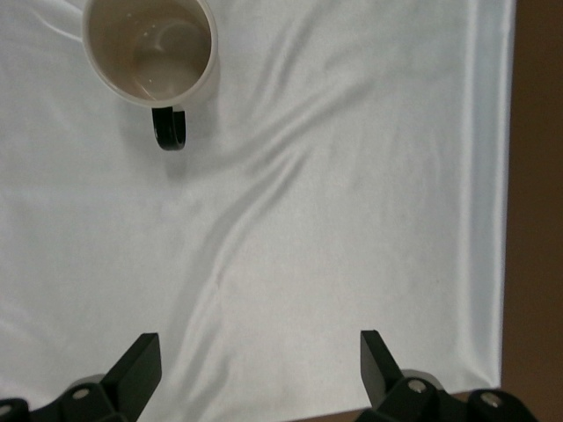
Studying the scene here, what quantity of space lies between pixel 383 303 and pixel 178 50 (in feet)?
1.128

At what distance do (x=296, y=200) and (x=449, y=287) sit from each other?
0.696 ft

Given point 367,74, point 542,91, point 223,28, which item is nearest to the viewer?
point 223,28

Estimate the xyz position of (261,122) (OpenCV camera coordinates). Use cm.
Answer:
(-2.2, -9.0, 34.1)

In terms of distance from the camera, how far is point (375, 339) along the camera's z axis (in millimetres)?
136

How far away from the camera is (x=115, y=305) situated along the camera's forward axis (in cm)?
35.7

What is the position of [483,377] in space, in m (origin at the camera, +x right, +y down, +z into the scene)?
(0.254, 0.210, 0.428)

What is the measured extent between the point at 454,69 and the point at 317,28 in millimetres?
151

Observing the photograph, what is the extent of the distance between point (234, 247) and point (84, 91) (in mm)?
207

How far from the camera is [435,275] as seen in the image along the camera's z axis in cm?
39.6

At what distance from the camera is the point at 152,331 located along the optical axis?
1.204 feet

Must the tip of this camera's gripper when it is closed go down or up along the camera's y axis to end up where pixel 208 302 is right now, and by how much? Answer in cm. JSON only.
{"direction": "down", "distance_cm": 3.9}

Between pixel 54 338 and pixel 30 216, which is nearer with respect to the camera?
pixel 30 216

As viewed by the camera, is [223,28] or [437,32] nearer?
[223,28]

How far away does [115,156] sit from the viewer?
0.331 metres

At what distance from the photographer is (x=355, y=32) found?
33.6 cm

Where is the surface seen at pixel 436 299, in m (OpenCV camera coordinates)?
(0.181, 0.103, 0.401)

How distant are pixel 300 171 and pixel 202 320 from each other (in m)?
0.193

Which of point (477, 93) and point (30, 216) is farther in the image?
point (477, 93)

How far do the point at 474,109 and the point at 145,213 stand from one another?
1.196 ft

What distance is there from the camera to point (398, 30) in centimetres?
34.1

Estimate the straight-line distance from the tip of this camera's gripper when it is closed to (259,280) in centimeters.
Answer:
20.9

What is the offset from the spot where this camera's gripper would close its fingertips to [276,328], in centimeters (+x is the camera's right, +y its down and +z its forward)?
(0.3, 7.1, 22.0)

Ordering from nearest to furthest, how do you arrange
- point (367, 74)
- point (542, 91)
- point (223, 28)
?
point (223, 28) < point (367, 74) < point (542, 91)

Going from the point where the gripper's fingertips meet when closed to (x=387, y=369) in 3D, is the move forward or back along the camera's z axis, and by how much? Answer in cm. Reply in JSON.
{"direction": "back", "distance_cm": 4.8}

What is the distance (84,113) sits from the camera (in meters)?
0.320

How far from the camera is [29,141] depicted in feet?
1.047
